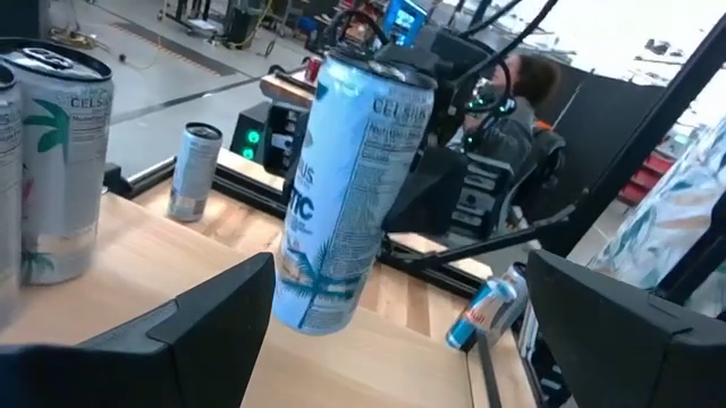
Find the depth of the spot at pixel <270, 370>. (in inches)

Maybe 11.0 in.

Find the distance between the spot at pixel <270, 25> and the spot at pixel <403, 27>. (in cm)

Close to 328.6 cm.

